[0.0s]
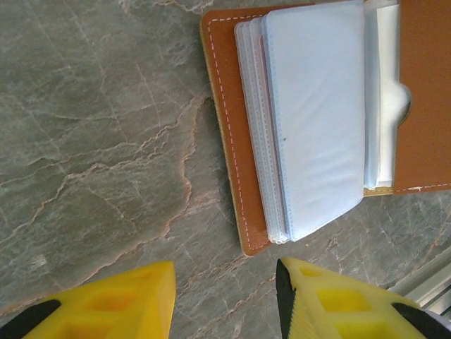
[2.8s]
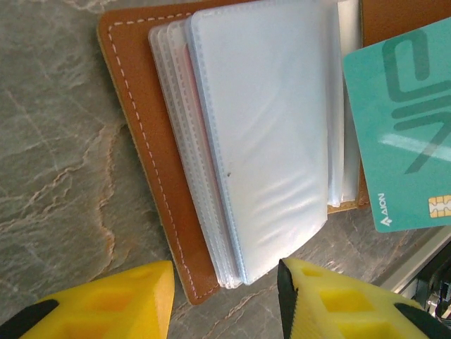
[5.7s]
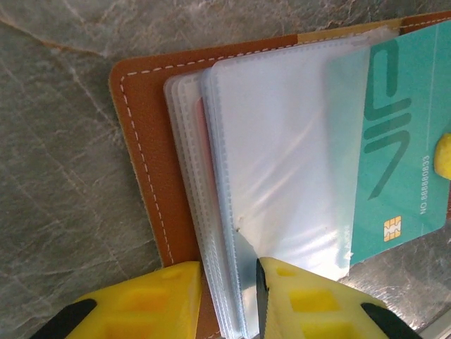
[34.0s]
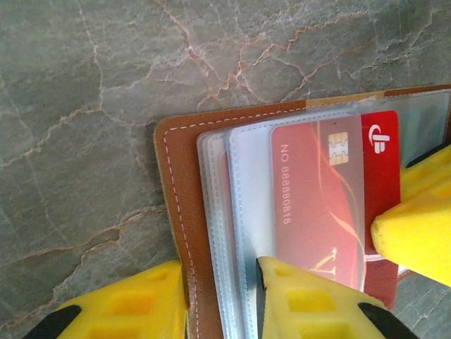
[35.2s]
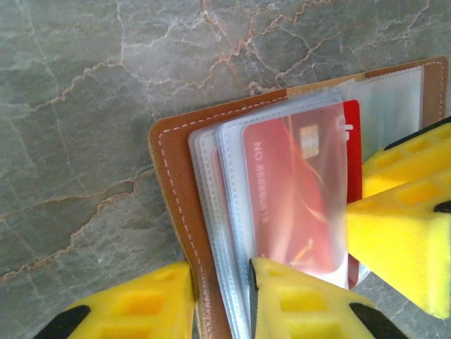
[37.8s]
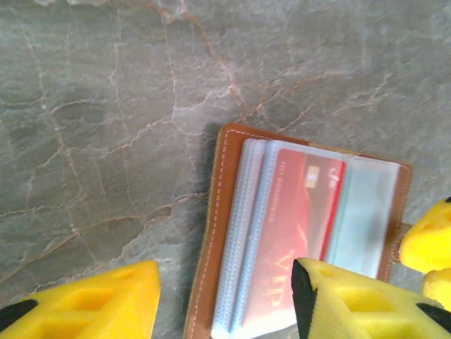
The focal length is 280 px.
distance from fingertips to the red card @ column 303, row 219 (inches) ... 2.3
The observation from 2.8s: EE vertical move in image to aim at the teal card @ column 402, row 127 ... up
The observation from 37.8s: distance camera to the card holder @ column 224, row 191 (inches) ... 4.7
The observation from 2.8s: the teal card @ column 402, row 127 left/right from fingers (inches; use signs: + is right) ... 2.8
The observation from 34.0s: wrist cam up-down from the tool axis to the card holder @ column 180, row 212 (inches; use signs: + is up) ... 0.9
